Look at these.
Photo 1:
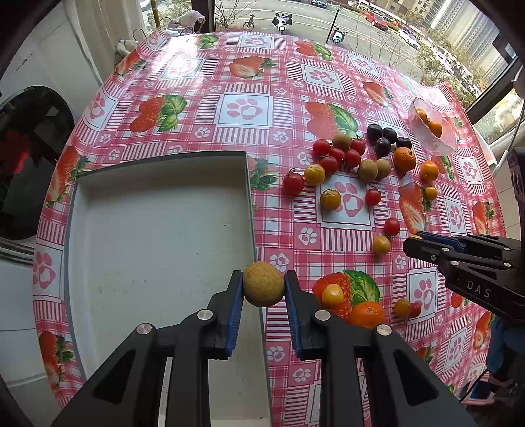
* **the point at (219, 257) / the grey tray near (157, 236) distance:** 7 centimeters
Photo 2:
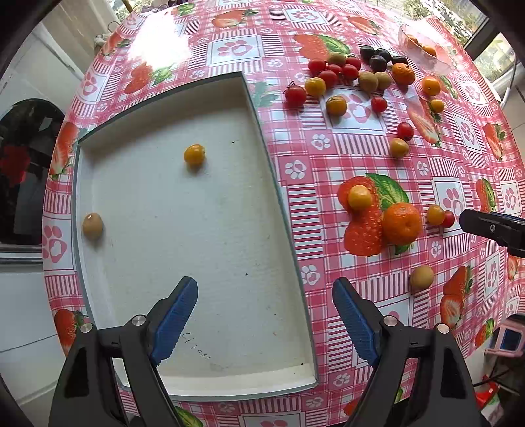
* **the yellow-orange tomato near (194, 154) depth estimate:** 16 centimeters
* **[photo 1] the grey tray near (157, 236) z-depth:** 19 centimeters
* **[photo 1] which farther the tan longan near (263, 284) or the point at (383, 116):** the point at (383, 116)
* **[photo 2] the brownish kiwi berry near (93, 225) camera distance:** 16 centimeters
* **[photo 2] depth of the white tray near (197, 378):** 16 centimeters
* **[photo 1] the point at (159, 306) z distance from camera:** 17 centimeters
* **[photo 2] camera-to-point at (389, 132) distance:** 19 centimeters
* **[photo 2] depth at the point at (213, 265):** 17 centimeters
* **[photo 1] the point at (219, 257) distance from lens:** 19 centimeters
